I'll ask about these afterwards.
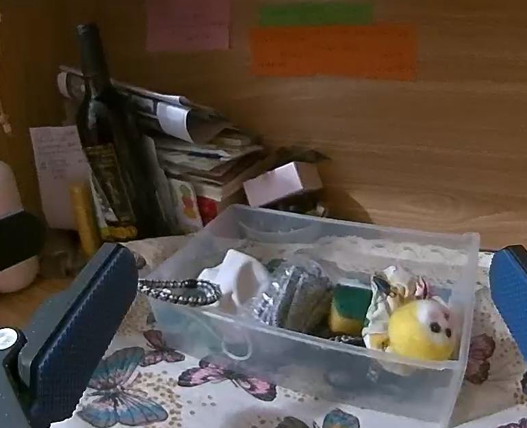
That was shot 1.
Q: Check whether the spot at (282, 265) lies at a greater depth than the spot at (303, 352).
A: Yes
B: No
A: A
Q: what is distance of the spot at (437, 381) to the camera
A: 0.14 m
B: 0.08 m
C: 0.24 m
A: C
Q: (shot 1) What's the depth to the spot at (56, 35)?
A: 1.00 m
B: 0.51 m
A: B
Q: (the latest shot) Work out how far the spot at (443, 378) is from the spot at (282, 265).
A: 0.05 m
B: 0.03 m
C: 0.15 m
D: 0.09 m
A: C
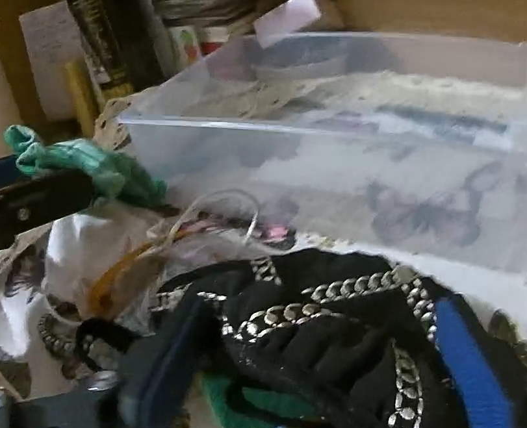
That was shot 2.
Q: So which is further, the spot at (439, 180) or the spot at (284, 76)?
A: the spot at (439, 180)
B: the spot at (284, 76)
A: B
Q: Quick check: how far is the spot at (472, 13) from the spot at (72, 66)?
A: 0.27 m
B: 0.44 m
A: B
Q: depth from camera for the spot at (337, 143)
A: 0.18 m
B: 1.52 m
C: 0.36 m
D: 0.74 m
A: A
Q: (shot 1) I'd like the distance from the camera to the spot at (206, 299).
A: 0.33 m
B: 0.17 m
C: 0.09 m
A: A
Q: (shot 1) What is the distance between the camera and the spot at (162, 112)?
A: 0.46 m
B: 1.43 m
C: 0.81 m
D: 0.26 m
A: A
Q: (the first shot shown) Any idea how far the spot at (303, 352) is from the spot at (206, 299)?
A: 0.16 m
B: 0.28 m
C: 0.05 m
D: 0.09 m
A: D
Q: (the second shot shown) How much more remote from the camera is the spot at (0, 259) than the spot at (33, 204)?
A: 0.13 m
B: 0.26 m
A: A
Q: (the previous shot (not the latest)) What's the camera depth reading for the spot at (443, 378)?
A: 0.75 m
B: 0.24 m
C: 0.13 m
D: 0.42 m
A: B
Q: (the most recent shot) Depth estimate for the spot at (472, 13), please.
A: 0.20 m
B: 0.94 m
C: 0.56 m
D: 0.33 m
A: D
